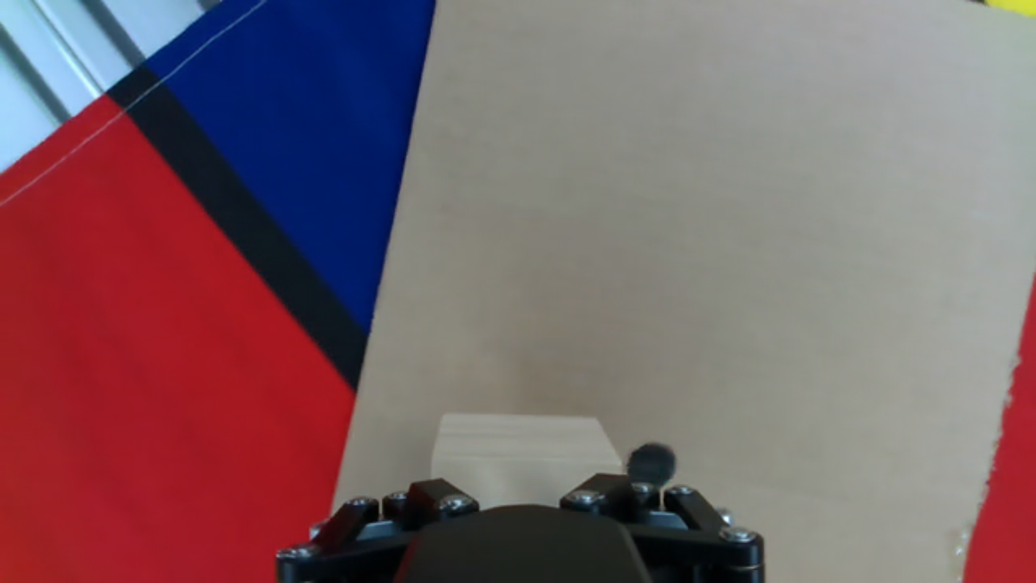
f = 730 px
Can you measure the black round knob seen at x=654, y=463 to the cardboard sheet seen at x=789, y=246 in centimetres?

11.4 cm.

